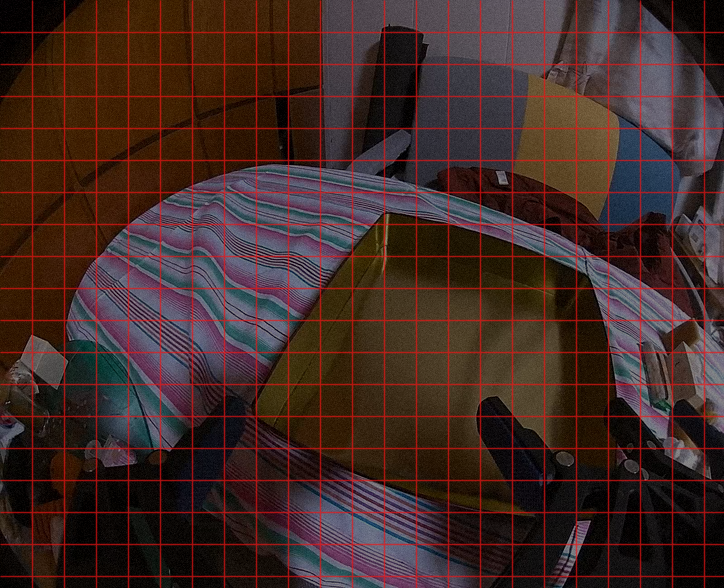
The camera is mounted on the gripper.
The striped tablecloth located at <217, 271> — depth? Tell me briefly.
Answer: Estimated at 12.3 inches.
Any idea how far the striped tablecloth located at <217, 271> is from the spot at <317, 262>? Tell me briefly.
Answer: Roughly 5.1 inches.
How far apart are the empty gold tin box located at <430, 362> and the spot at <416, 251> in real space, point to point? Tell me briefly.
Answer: About 6.2 inches.
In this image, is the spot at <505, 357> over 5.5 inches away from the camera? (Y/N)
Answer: Y
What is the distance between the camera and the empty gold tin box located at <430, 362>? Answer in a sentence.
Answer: The depth is 9.7 inches.
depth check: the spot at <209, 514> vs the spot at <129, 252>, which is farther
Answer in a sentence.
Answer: The spot at <129, 252> lies farther out.
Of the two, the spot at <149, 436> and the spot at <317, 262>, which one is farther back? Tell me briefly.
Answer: The spot at <317, 262>, I'd say.
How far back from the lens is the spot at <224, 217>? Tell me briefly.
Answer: 15.8 inches.
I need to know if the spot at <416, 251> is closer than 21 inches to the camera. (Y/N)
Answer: Y
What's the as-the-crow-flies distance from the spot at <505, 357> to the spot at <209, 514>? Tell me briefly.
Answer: Around 12.0 inches, point to point.
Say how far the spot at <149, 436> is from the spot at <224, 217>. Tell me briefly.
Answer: Approximately 13.7 inches.
